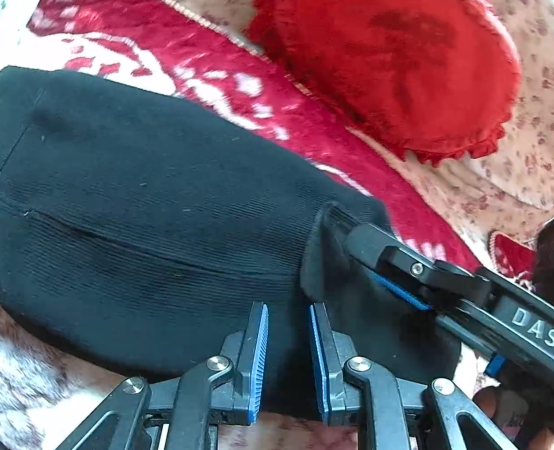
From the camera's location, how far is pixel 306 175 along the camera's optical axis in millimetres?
179

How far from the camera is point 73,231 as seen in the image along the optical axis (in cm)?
10.0

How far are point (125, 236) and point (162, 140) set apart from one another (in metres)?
0.056

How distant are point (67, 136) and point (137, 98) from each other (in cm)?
4.7

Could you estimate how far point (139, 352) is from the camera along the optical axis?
0.339ft

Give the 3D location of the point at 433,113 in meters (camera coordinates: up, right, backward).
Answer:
(0.152, 0.205, -0.307)

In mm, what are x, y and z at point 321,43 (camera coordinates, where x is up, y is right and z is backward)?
(214, 49, -273)

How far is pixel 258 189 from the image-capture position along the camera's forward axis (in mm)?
156

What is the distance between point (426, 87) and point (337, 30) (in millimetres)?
129

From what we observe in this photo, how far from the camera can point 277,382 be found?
0.124 meters

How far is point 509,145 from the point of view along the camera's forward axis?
40.8cm

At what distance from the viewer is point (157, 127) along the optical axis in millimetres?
137

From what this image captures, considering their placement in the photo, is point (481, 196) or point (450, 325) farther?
point (481, 196)

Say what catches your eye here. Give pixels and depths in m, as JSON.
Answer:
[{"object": "red cushion", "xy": [386, 50], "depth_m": 0.258}, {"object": "black pants", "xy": [134, 222], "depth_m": 0.117}]

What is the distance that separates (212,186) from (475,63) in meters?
0.352

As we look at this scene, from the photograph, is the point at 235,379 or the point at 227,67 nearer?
the point at 235,379

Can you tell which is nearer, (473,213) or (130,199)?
(130,199)

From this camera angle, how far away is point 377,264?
0.455 ft
